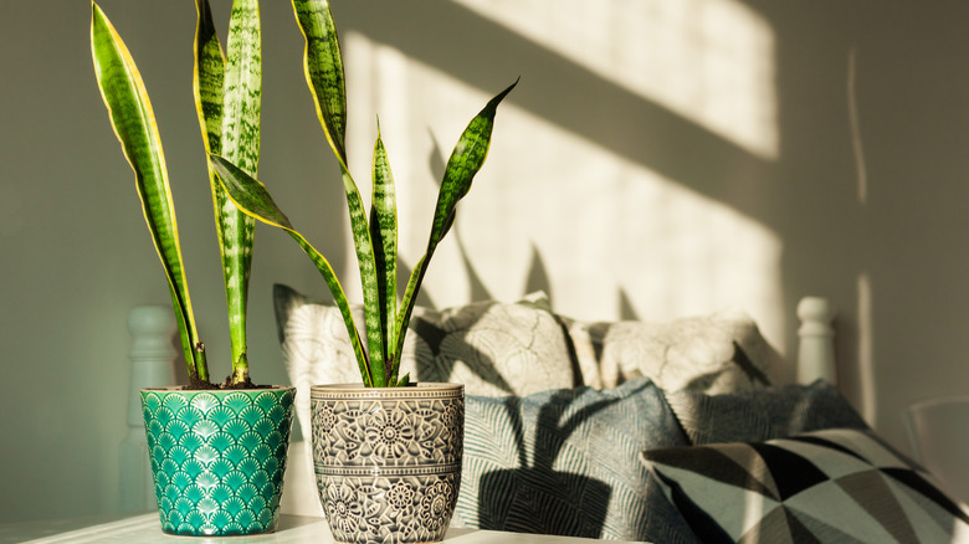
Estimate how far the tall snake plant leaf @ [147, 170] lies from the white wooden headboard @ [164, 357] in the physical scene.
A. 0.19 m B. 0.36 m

B

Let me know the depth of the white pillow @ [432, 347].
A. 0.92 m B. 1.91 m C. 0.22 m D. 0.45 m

B

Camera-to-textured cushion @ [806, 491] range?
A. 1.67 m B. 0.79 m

A

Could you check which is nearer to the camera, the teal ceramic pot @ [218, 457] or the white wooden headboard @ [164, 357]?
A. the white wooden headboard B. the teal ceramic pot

B

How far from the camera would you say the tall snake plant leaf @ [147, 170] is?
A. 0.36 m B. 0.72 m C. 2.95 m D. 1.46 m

D

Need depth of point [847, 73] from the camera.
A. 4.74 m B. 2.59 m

B

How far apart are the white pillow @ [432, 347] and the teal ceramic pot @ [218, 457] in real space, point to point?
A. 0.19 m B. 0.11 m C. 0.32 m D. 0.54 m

D

